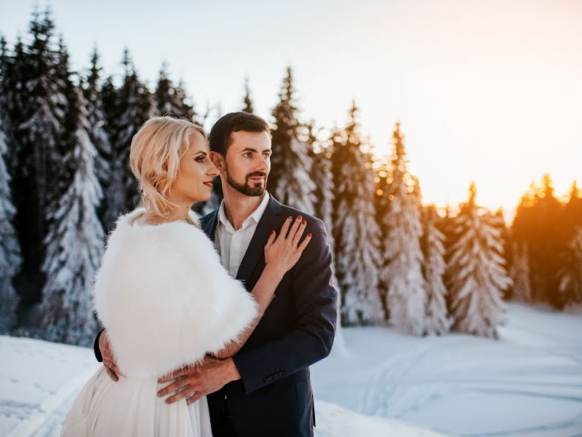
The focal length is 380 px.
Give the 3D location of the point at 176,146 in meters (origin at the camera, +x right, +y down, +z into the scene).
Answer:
(-0.87, -0.55, 2.88)

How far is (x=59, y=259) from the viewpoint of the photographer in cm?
2213

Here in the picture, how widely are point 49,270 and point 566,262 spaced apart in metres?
46.9

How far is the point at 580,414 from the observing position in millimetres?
16370

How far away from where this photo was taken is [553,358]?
25823 millimetres

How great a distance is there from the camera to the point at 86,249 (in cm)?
2254

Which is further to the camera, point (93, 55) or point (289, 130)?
point (93, 55)

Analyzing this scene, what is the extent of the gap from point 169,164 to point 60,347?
12.6 meters

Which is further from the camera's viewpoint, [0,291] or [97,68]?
[97,68]

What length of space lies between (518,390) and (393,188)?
52.4 ft

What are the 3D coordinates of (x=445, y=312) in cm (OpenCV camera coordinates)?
(1248, 754, 3062)

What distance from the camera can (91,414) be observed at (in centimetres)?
266

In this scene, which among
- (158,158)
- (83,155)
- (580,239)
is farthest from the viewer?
(580,239)

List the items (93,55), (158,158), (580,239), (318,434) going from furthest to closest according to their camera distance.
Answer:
(580,239), (93,55), (318,434), (158,158)

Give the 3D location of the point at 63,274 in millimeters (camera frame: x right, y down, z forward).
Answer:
(-13283, 3288, 22036)

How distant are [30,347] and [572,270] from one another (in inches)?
1836

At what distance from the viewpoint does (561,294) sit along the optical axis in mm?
41483

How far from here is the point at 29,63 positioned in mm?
25569

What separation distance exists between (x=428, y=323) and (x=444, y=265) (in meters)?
4.75

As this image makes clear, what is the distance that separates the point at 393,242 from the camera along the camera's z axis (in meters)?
30.2

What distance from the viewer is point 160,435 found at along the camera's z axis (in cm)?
245

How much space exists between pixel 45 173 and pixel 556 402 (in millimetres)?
30758

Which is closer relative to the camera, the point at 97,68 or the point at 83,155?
the point at 83,155
